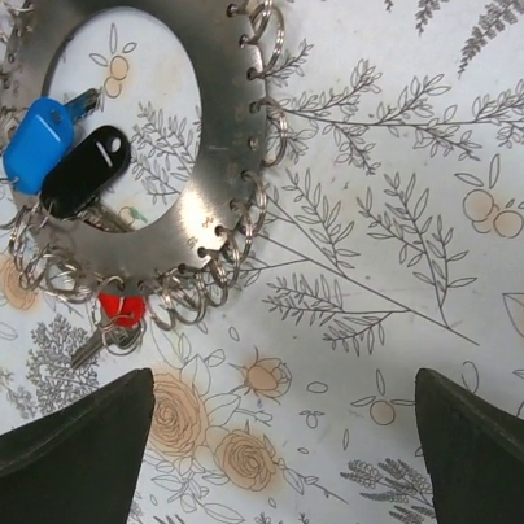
**Suppose the blue-headed key at pixel <43, 139> leans over sideways onto the red key at pixel <126, 310>. Which side of the blue-headed key at pixel <43, 139> should be propped, left or right, camera's view?
(a) right
(b) left**
a

**Suppose a light puff of air blows the blue-headed key at pixel <43, 139> slightly toward the camera's right. Do the blue-headed key at pixel <43, 139> and the red key at pixel <126, 310> end up closer together or further apart?
(a) further apart
(b) closer together**
b

